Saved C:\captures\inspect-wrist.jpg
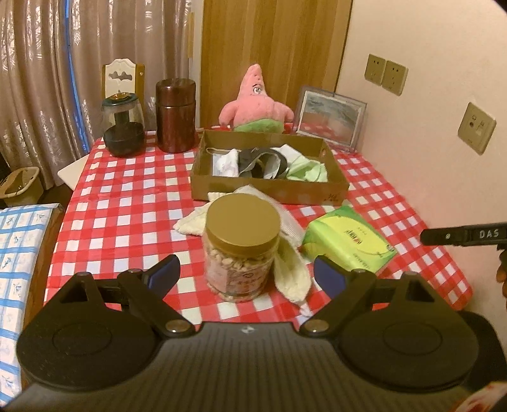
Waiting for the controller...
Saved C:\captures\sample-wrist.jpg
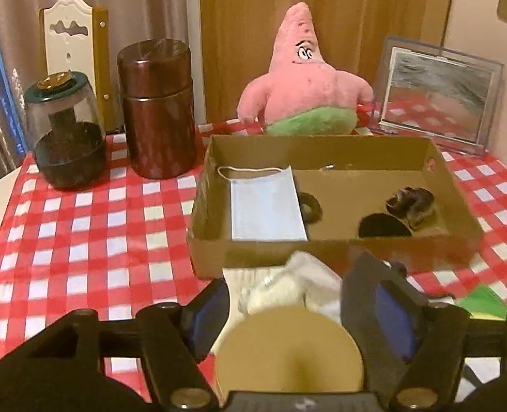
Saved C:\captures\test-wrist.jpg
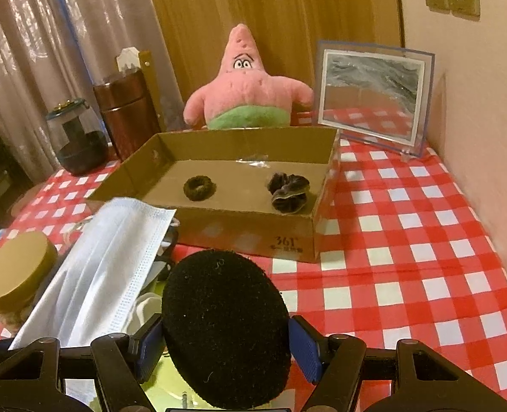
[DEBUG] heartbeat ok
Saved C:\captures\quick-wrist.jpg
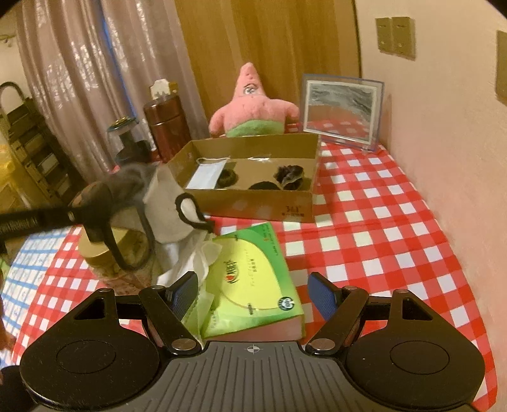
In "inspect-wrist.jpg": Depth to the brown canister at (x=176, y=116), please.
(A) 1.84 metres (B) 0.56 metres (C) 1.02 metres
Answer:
B
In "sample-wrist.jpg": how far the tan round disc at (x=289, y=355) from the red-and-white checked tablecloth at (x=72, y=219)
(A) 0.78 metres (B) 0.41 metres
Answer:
B
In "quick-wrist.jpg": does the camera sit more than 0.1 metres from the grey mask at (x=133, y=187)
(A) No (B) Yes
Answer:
B
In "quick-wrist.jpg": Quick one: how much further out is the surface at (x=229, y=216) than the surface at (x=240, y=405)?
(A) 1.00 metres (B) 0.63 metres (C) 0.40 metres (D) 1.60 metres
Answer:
C
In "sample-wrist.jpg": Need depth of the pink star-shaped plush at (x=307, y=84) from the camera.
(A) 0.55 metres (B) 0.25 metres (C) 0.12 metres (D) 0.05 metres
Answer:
A
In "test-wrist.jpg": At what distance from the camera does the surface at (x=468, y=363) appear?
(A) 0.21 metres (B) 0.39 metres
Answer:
A
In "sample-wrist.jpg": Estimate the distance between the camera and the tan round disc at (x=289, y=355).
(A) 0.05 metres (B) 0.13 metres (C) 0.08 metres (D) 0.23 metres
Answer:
D
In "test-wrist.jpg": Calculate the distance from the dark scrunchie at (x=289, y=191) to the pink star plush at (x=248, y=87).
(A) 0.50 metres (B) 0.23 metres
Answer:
B
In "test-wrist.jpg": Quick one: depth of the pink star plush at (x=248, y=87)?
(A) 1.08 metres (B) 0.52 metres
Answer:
B
